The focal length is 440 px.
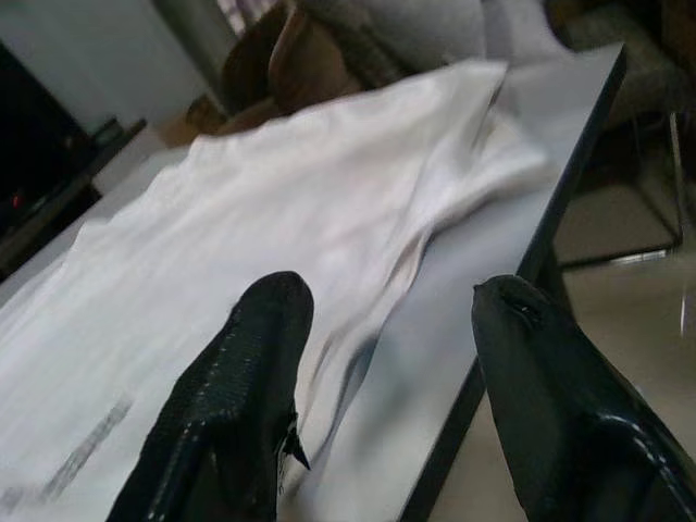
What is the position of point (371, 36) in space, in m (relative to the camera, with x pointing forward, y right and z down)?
(0.837, 0.035, -0.438)

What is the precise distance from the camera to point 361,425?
0.555ft

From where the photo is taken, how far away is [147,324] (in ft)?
1.021

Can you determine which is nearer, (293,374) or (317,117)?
(293,374)

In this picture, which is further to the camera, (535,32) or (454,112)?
(535,32)

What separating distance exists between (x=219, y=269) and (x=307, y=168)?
117 millimetres

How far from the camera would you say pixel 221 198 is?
42.1 cm

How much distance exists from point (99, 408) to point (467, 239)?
233 millimetres

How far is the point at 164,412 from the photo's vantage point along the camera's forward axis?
0.063 meters

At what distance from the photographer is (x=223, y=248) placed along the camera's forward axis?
34.1 centimetres

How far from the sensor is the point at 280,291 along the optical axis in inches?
3.61

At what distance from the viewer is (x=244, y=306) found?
0.273 feet

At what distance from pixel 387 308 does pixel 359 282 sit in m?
0.024

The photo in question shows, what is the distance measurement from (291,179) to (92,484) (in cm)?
25.0

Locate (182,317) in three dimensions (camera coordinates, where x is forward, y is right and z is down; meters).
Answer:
(0.294, -0.114, 0.034)

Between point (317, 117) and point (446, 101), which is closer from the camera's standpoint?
point (446, 101)

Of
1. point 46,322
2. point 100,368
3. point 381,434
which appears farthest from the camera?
point 46,322

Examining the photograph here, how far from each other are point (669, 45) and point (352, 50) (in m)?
0.619

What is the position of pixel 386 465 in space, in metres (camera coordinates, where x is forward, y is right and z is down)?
(0.154, 0.012, 0.070)

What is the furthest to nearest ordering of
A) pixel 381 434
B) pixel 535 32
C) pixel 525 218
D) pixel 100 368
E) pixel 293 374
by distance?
1. pixel 535 32
2. pixel 100 368
3. pixel 525 218
4. pixel 381 434
5. pixel 293 374

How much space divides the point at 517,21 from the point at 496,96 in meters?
0.686

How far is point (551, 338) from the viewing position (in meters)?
0.070

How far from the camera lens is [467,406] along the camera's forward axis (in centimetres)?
16.4
